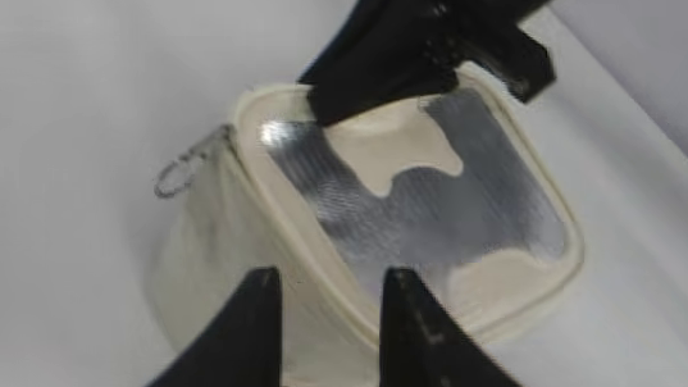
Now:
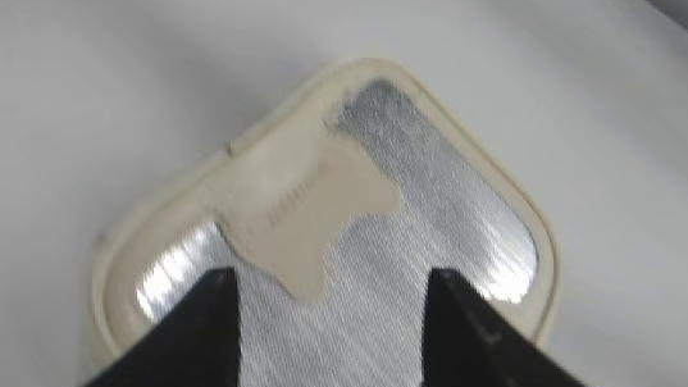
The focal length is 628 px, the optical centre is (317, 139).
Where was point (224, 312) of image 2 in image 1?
on the gripper
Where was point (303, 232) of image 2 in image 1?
[384, 154]
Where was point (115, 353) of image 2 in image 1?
[240, 158]
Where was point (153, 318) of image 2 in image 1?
[268, 152]
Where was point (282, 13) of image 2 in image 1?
hidden
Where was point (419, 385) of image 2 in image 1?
[447, 279]
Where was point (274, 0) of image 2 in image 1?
hidden
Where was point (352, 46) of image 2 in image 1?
hidden
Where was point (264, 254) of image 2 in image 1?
[353, 154]
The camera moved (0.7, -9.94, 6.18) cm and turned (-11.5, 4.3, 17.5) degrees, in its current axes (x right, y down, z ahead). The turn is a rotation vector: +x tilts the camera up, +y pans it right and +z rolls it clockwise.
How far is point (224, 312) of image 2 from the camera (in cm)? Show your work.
Match in image 1: it moves with the camera, so can't triangulate
Estimated depth ≈ 10.2 cm
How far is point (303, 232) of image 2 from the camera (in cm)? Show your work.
Match in image 1: (384, 154)
Lens distortion: small
With the camera's turn undone = (384, 154) rotated by (11.5, -4.3, -17.5) degrees = (320, 15)
Shift in y = 15 - 232 = -217 px
Pixels from centre = 15 - 139 = -124 px
Depth = (focal length · move down - pixels from centre · move ahead) / shift = (628 · (-9.94) - (-124) · 6.18) / (-217) = (-6242.32 - (-766.32)) / (-217) = -5476 / (-217) = 25.2 cm
